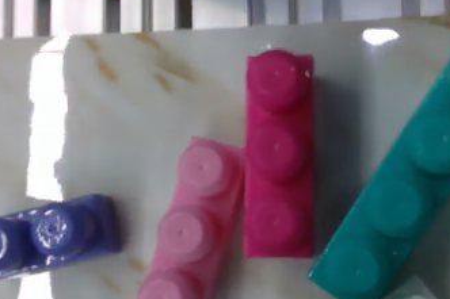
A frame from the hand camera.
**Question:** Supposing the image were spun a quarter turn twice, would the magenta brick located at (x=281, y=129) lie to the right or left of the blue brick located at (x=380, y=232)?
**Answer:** right

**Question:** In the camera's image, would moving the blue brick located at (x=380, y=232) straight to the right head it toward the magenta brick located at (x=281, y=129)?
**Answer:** no

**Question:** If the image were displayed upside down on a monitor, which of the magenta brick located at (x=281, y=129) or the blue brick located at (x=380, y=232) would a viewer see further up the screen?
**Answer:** the blue brick

